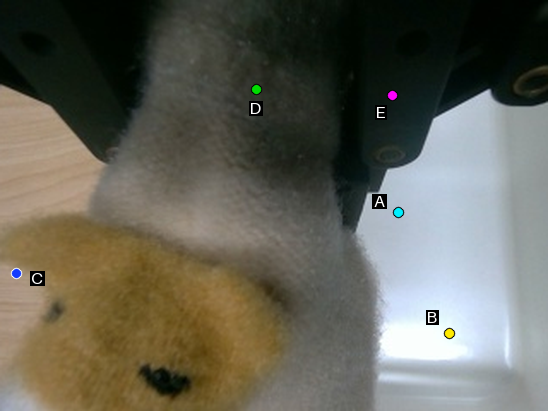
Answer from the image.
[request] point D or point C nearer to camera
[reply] Point D
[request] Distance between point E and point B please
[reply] Roughly 225 mm
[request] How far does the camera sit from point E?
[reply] Roughly 59 mm
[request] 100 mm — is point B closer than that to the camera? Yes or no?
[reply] No
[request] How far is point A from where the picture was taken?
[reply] Roughly 246 mm
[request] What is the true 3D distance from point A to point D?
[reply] Roughly 205 mm
